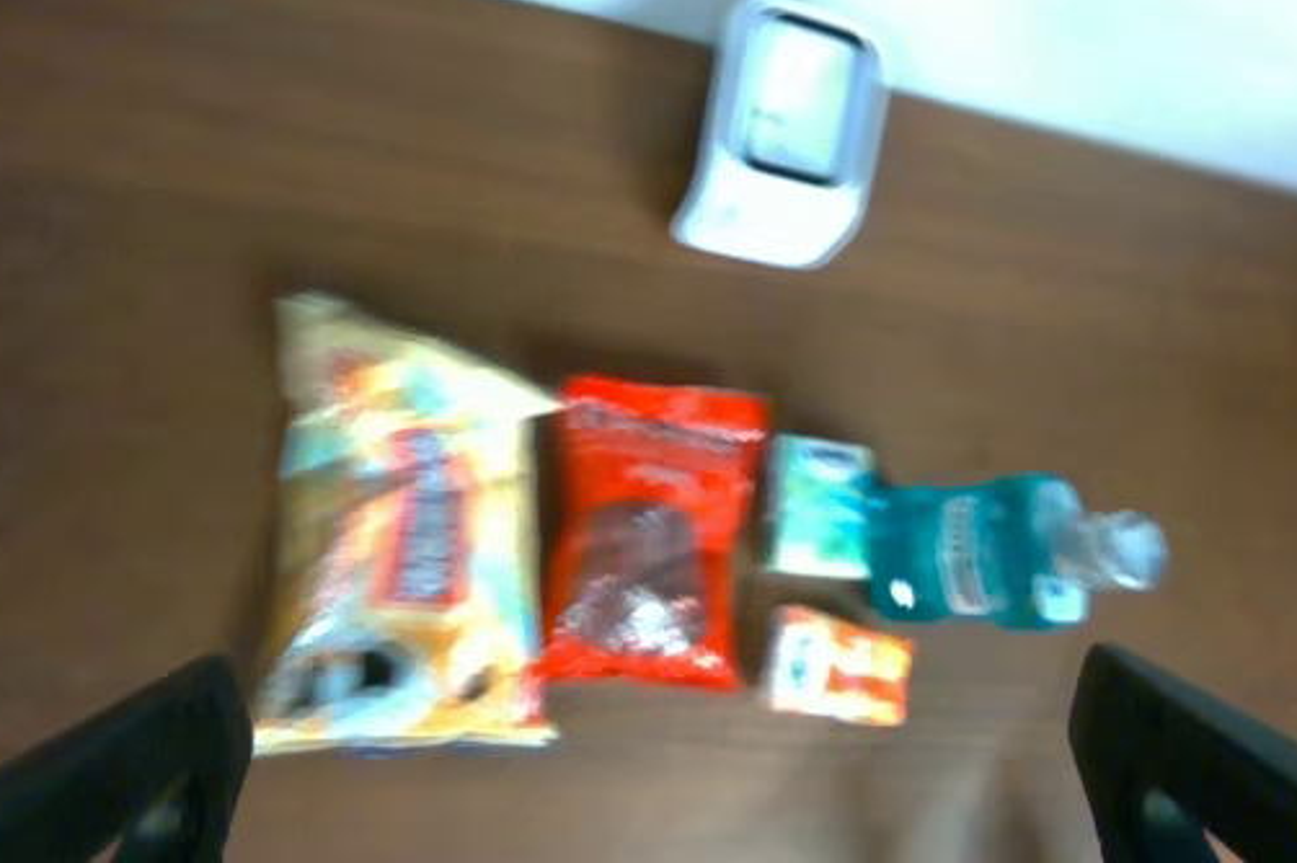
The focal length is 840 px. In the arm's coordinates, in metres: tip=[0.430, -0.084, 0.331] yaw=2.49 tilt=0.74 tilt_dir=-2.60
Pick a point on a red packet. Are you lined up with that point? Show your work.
Red packet: at (660, 440)
Going straight down, the gripper lands at: (446, 617)
Offset right in the image ~ 0.101 m
Offset up in the image ~ 0.087 m
Image right, in the arm's axes = (cos(yaw), sin(yaw)) = (cos(2.49), sin(2.49)) = (-0.795, 0.606)
Image up, in the arm's axes = (-sin(yaw), cos(yaw)) = (-0.606, -0.795)
Move = offset right * image right + offset up * image up = 0.101 * (-0.795, 0.606) + 0.087 * (-0.606, -0.795) = (-0.133, -0.008) m
New position = tip + move = (0.430, -0.084) + (-0.133, -0.008) = (0.297, -0.092) m
Distance to move = sqrt((-0.133)**2 + (-0.008)**2) = 0.133 m
Lined up (within 0.02 m)? 0.133 >= 0.02, so no
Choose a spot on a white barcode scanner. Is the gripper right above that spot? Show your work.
White barcode scanner: at (771, 213)
Going straight down, the gripper lands at: (446, 617)
Offset right in the image ~ 0.159 m
Offset up in the image ~ 0.215 m
Image right, in the arm's axes = (cos(yaw), sin(yaw)) = (cos(2.49), sin(2.49)) = (-0.795, 0.606)
Image up, in the arm's axes = (-sin(yaw), cos(yaw)) = (-0.606, -0.795)
Move = offset right * image right + offset up * image up = 0.159 * (-0.795, 0.606) + 0.215 * (-0.606, -0.795) = (-0.257, -0.075) m
New position = tip + move = (0.430, -0.084) + (-0.257, -0.075) = (0.173, -0.159) m
Distance to move = sqrt((-0.257)**2 + (-0.075)**2) = 0.268 m
Lined up (within 0.02 m)? 0.268 >= 0.02, so no
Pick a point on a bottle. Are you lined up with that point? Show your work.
Bottle: at (993, 551)
Going straight down, the gripper lands at: (446, 617)
Offset right in the image ~ 0.246 m
Offset up in the image ~ 0.032 m
Image right, in the arm's axes = (cos(yaw), sin(yaw)) = (cos(2.49), sin(2.49)) = (-0.795, 0.606)
Image up, in the arm's axes = (-sin(yaw), cos(yaw)) = (-0.606, -0.795)
Move = offset right * image right + offset up * image up = 0.246 * (-0.795, 0.606) + 0.032 * (-0.606, -0.795) = (-0.215, 0.124) m
New position = tip + move = (0.430, -0.084) + (-0.215, 0.124) = (0.215, 0.040) m
Distance to move = sqrt((-0.215)**2 + 0.124**2) = 0.248 m
Lined up (within 0.02 m)? 0.248 >= 0.02, so no
